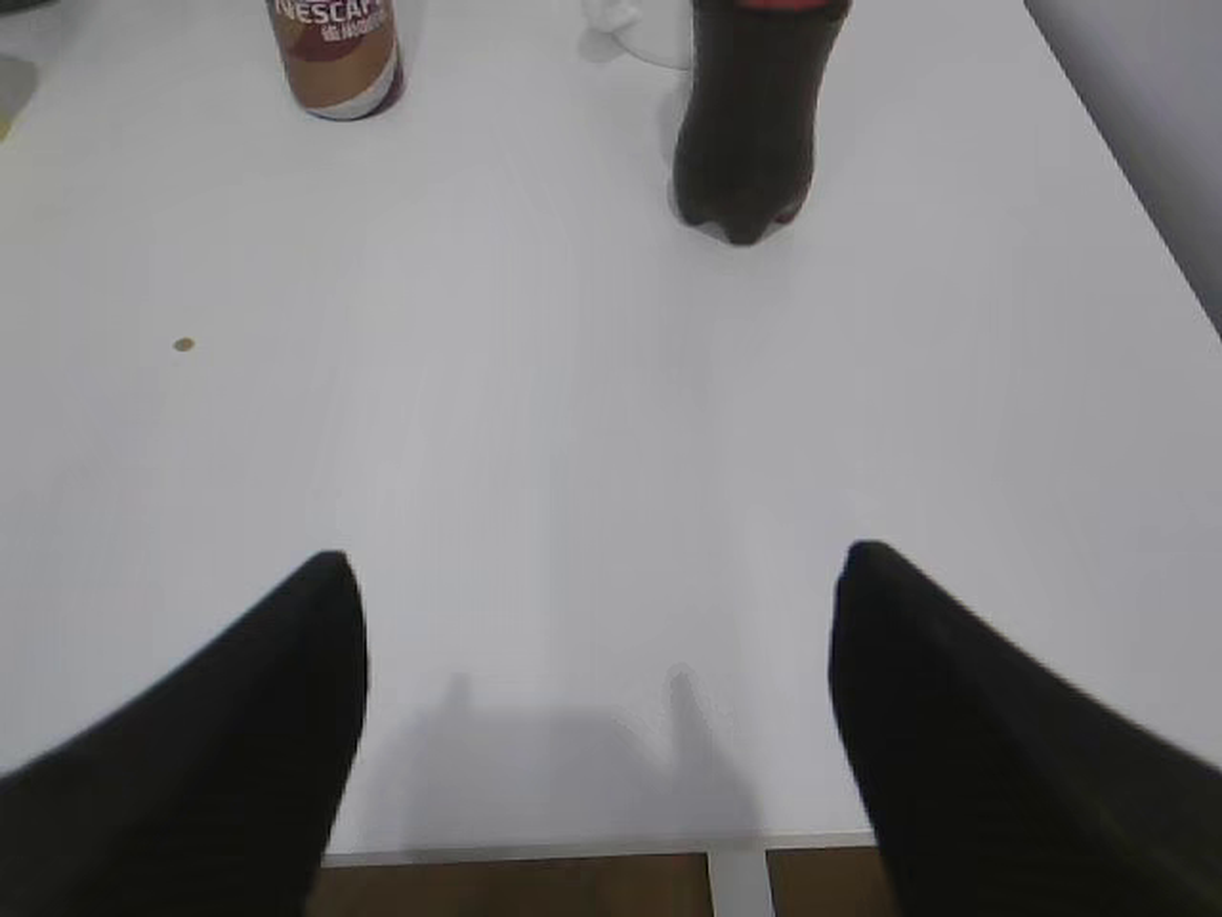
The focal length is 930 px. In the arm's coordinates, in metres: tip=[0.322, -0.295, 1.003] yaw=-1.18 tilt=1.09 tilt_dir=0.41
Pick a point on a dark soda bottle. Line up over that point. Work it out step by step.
Dark soda bottle: pixel (751, 115)
Going straight down, the gripper lands at: (624, 908)
Error right in the picture ≈ 0.057 m
Error up in the picture ≈ 0.253 m
Picture right, in the arm's axes = (cos(yaw), sin(yaw)) = (cos(-1.18), sin(-1.18)) = (0.381, -0.925)
Picture up, in the arm's axes = (-sin(yaw), cos(yaw)) = (0.925, 0.381)
Move = error right × picture right + error up × picture up = 0.057 × (0.381, -0.925) + 0.253 × (0.925, 0.381) = (0.256, 0.044) m
Goal = tip + move = (0.322, -0.295) + (0.256, 0.044) = (0.578, -0.251) m
Distance to move = √(0.256² + 0.044²) = 0.260 m
Lined up already (within 0.02 m)? 0.260 ≥ 0.02, so no
